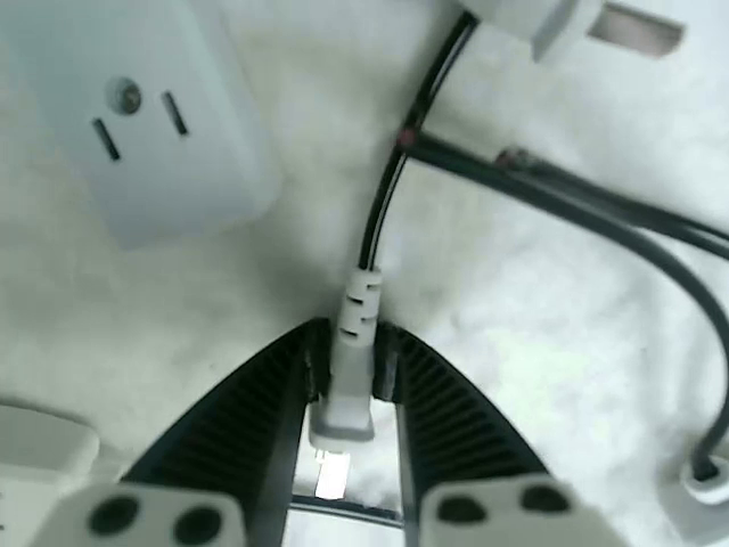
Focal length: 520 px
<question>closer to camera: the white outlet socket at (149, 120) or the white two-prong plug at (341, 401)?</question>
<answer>The white outlet socket</answer>
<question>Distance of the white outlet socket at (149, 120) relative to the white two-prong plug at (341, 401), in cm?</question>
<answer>7.3 cm</answer>
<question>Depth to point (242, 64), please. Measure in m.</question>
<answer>0.103 m</answer>
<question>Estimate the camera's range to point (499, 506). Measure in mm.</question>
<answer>75 mm</answer>
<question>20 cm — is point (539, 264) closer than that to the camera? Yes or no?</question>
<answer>Yes</answer>
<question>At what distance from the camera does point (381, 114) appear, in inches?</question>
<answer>4.2 in</answer>
